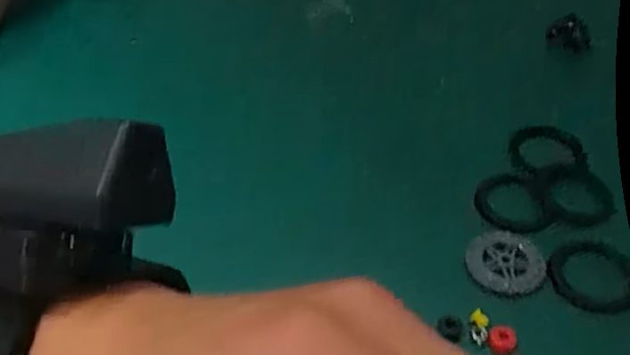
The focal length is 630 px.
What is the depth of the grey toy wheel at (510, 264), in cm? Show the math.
Endpoints: (465, 263), (546, 263)
Physical span ≈ 3.6 cm
Apparent span = 546 − 465 = 81 px
Distance from the camera = focal length × physical span ÷ apparent span = 630 × 3.6 ÷ 81 = 28.0 cm
